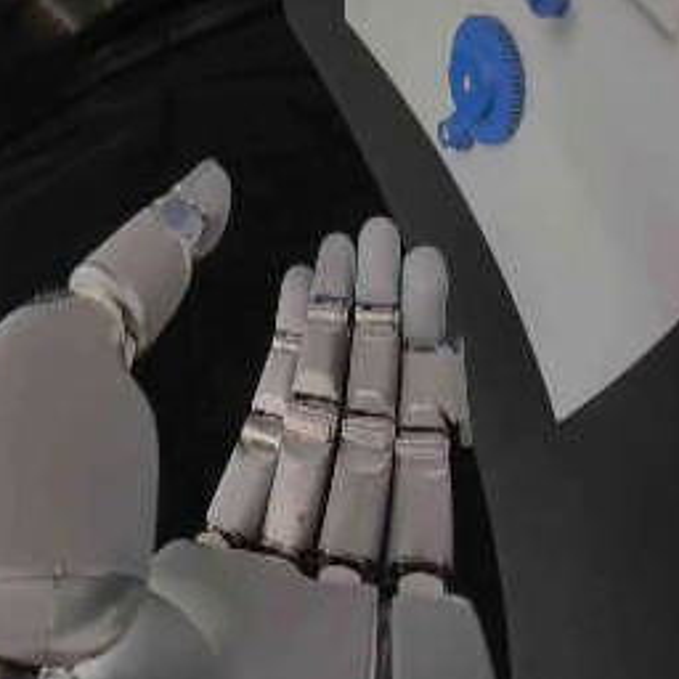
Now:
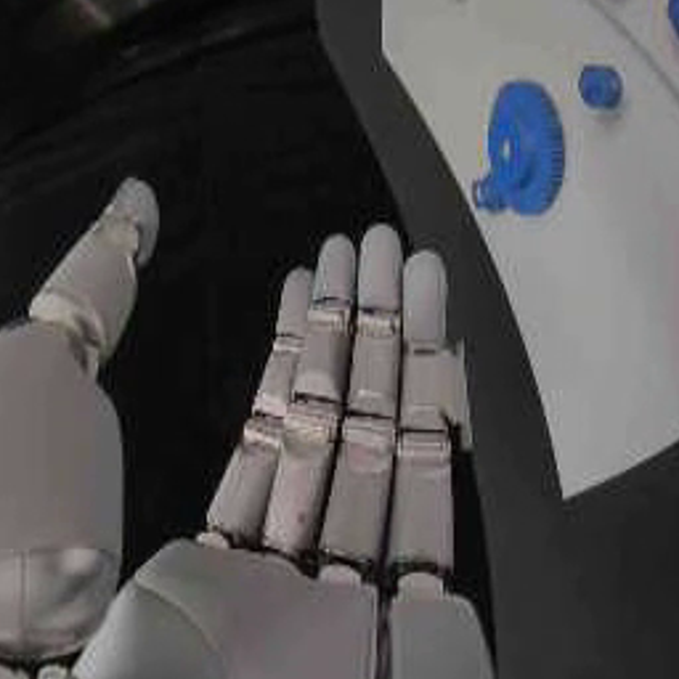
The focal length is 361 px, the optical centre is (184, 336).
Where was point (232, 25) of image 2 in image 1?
[200, 18]
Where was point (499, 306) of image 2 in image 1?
[476, 245]
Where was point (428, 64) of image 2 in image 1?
[389, 22]
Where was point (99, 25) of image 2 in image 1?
[68, 29]
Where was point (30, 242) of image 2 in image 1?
[10, 250]
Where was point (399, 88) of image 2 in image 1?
[364, 53]
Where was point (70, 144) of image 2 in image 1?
[45, 149]
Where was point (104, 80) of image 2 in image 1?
[77, 84]
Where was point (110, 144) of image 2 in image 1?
[85, 145]
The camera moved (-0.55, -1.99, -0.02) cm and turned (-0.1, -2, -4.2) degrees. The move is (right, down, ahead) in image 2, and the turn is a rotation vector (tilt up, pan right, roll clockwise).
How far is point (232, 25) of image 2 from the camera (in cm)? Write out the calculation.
Match in image 1: (200, 18)
Lens distortion: too large to triangulate
Depth ≈ 105.2 cm
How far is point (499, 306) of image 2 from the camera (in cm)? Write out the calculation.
Match in image 1: (476, 245)
Lens distortion: too large to triangulate
Depth ≈ 20.0 cm
